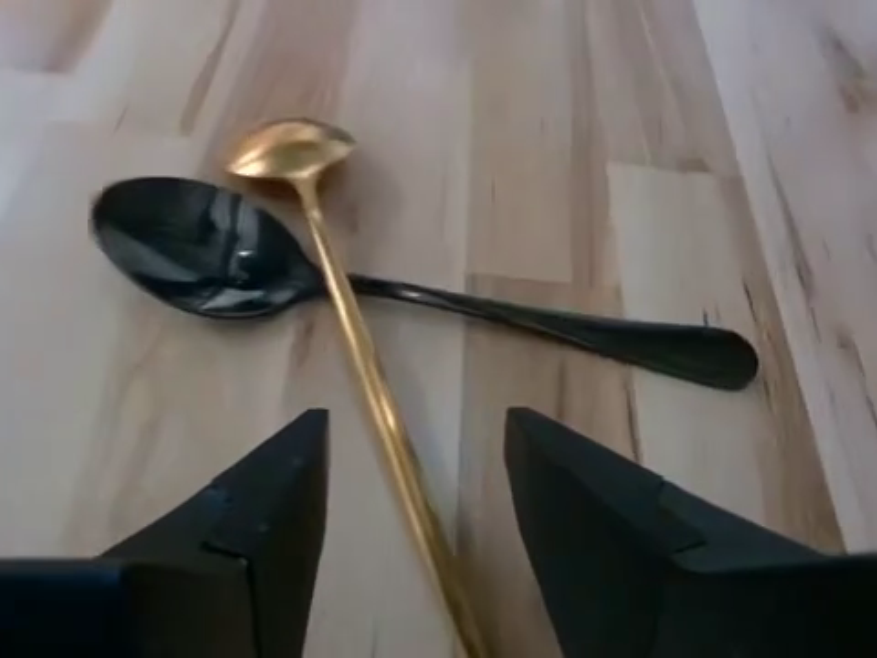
Suppose a tracker confused the two and placed the black spoon handle at [704, 355] at the gold spoon at [295, 147]'s location. In the image, is its error toward the left or right?
Answer:
Left.
Which edge of the image, right or left, should be trimmed inward to remove the gold spoon at [295, 147] while keeping the black spoon handle at [704, 355]?
Answer:
Left.
